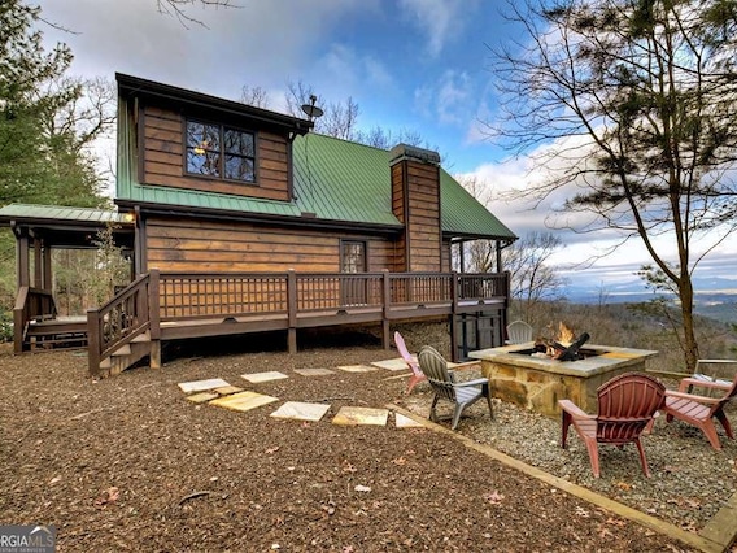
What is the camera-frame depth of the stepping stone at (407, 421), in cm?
412.9
